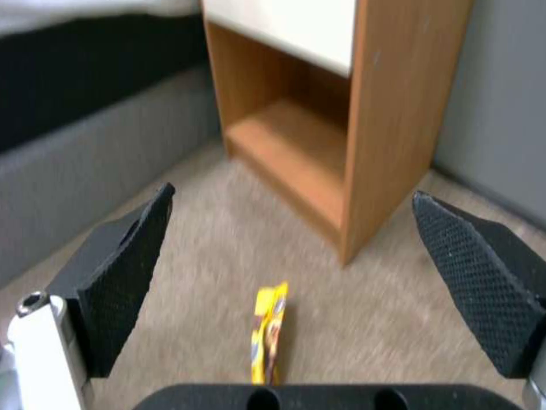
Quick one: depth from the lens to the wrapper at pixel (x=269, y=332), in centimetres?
38.2 centimetres.
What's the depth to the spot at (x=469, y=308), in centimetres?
9.0 centimetres.
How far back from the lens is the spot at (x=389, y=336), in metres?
0.397 metres.
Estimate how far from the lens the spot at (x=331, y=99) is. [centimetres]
67.8 centimetres.
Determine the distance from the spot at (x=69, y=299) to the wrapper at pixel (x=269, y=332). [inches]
13.2 inches.
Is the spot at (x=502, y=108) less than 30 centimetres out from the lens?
No.
